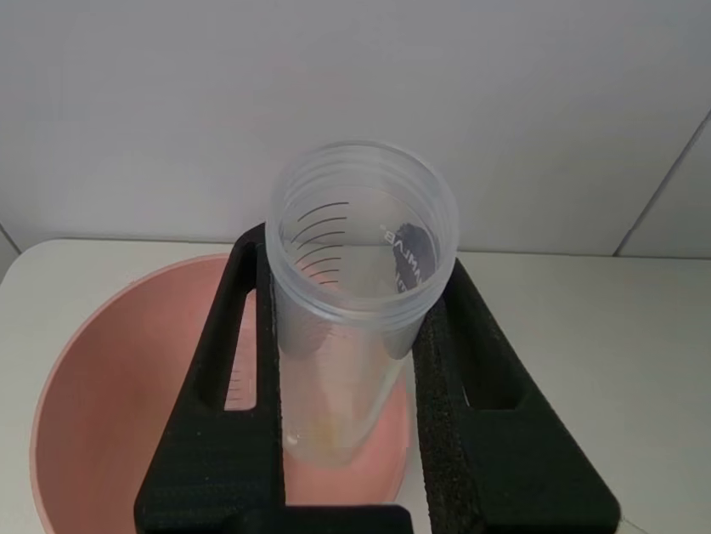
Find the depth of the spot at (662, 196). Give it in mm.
316 millimeters

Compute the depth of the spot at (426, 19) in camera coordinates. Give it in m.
0.232 meters

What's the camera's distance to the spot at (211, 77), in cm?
25.3 centimeters

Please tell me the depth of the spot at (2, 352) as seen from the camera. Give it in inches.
12.0 inches

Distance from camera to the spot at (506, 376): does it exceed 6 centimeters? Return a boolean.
true

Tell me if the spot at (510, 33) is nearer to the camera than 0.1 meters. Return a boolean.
false

